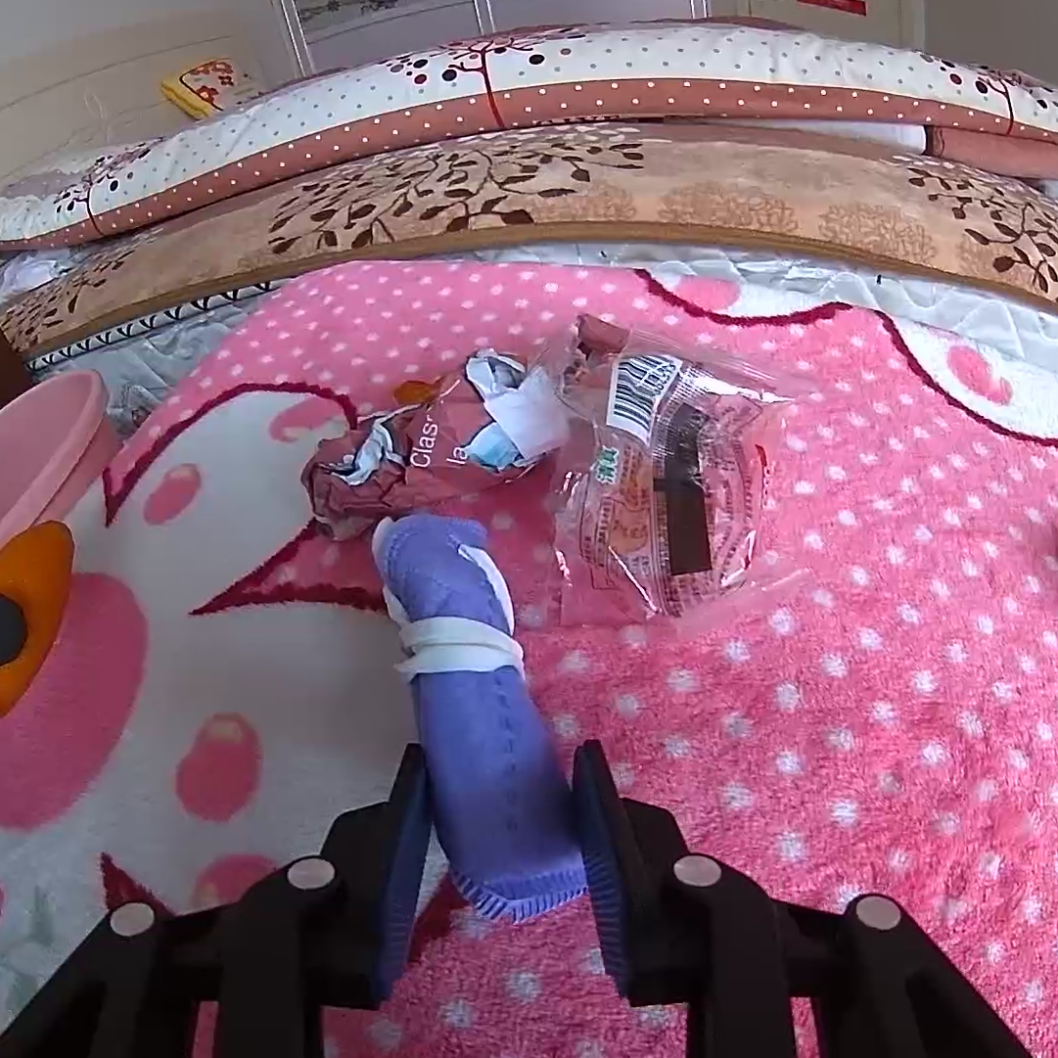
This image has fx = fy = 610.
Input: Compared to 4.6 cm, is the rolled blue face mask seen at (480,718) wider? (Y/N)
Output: N.
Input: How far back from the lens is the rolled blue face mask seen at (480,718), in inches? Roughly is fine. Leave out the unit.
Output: 5
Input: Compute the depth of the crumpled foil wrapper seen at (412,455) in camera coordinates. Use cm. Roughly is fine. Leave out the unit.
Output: 16
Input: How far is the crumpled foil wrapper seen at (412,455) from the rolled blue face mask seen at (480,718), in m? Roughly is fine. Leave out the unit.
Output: 0.08
